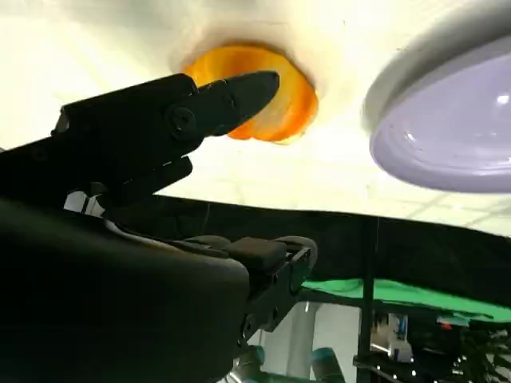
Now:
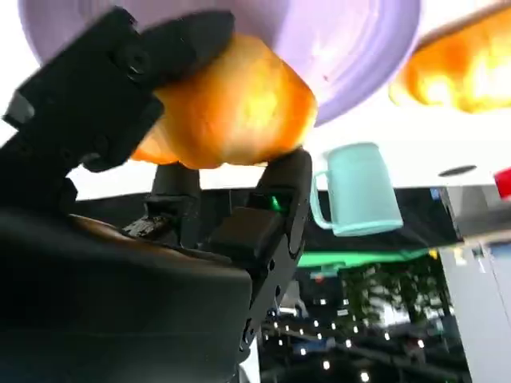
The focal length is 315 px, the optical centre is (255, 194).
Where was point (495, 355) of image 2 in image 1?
out of view
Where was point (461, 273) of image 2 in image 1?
out of view
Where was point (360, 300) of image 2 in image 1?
[482, 364]
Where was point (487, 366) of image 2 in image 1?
out of view
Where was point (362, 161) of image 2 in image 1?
out of view
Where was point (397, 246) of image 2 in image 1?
out of view
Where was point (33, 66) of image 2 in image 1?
[337, 120]
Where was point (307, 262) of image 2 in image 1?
[447, 304]
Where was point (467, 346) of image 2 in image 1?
out of view
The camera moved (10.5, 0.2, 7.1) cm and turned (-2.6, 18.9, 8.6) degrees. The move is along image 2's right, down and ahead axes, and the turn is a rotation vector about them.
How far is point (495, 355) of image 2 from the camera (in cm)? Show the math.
Match in image 1: out of view, so can't triangulate
Estimated depth ≈ 181.7 cm
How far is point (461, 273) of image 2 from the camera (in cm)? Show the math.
Match in image 1: out of view, so can't triangulate
Estimated depth ≈ 196.8 cm
